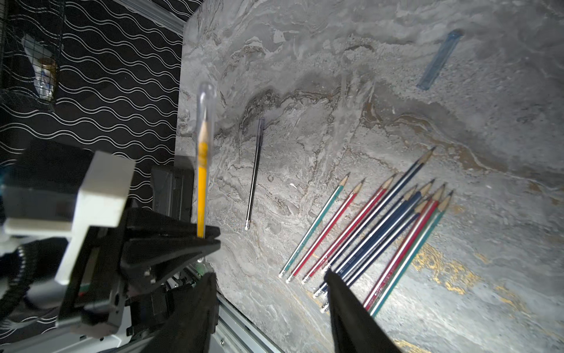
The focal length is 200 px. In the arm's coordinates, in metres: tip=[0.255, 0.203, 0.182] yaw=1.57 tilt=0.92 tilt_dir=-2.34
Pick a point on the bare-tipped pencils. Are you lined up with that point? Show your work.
Bare-tipped pencils: pixel (381, 229)
Where the gripper would land if lowered vertically: (381, 237)
Offset right in the image ≈ 0.001 m
Offset up in the image ≈ 0.009 m
Image right, in the arm's axes = (cos(yaw), sin(yaw)) = (cos(1.57), sin(1.57)) = (0.001, 1.000)
Image up, in the arm's axes = (-sin(yaw), cos(yaw)) = (-1.000, 0.001)
Move = offset right × image right + offset up × image up = 0.001 × (0.001, 1.000) + 0.009 × (-1.000, 0.001) = (-0.009, 0.001) m
Target = tip + move = (0.255, 0.203) + (-0.009, 0.001) = (0.246, 0.204) m
Distance to move = √((-0.009)² + 0.001²) = 0.009 m
Lined up (within 0.02 m)? 0.009 < 0.02, so yes
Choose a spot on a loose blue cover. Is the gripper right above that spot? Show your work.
Loose blue cover: pixel (441, 57)
Where the gripper would land if lowered vertically: (381, 237)
Offset right in the image ≈ 0.064 m
Offset up in the image ≈ 0.168 m
Image right, in the arm's axes = (cos(yaw), sin(yaw)) = (cos(1.57), sin(1.57)) = (0.001, 1.000)
Image up, in the arm's axes = (-sin(yaw), cos(yaw)) = (-1.000, 0.001)
Move = offset right × image right + offset up × image up = 0.064 × (0.001, 1.000) + 0.168 × (-1.000, 0.001) = (-0.168, 0.064) m
Target = tip + move = (0.255, 0.203) + (-0.168, 0.064) = (0.087, 0.267) m
Distance to move = √((-0.168)² + 0.064²) = 0.180 m
Lined up (within 0.02 m)? 0.180 ≥ 0.02, so no
